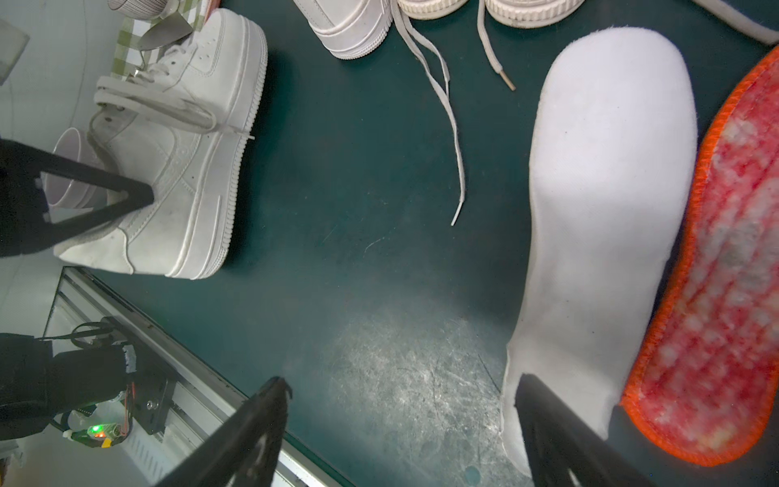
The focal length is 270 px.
Input: offset fingertips→the shoe at (171, 126), gripper frame, all three axes
(Unit: millimeters)
Output: left by 198, up by 65, forward by 194
